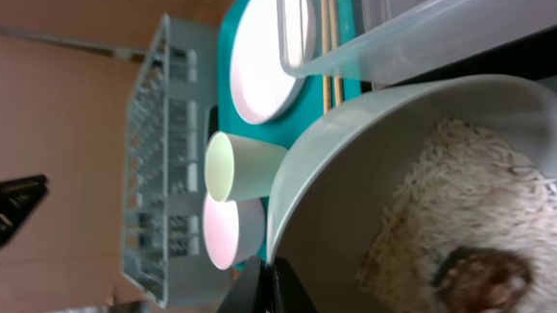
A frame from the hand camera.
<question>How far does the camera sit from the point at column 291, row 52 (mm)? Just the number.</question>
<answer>205</answer>
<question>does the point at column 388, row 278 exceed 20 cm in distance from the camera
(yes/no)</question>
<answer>No.</answer>
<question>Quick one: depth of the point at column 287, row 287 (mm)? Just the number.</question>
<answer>71</answer>
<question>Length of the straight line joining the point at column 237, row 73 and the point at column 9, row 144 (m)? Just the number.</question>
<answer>0.804</answer>
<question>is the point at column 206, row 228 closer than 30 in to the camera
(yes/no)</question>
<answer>Yes.</answer>
